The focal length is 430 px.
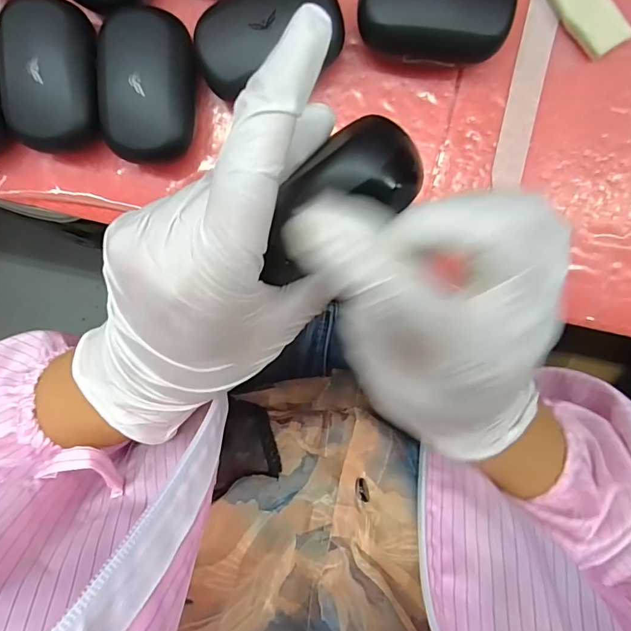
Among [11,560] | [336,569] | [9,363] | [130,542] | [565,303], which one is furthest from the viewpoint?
[565,303]

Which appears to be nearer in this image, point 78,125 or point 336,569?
point 336,569

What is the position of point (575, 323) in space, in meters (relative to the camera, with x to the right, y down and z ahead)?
(0.176, 0.005, 0.298)

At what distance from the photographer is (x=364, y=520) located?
7.90 inches

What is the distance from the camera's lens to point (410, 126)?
275 mm

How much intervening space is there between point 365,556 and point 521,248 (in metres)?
0.147

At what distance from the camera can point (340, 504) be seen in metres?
0.197

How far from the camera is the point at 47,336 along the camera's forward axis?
0.238 meters

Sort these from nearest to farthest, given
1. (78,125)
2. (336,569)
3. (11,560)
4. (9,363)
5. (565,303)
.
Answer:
(11,560) < (336,569) < (9,363) < (78,125) < (565,303)

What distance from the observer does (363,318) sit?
0.159m

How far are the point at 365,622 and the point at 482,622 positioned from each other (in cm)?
4.7

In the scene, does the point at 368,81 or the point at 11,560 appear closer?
the point at 11,560

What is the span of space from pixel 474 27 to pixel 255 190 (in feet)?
0.634

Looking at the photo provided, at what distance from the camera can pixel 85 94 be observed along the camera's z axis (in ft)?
0.843

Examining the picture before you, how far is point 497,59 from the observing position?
0.268 metres

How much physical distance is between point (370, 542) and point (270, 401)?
0.387 feet

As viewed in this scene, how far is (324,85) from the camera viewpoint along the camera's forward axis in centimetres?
27.4

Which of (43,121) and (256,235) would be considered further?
(43,121)

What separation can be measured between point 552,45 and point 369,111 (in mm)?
115

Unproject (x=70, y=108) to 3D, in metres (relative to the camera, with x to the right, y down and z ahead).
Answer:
(-0.148, -0.125, 0.255)

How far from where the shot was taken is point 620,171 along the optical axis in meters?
0.275

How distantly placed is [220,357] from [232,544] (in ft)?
0.274

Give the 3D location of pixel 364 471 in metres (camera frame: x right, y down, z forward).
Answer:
(0.024, 0.077, 0.216)
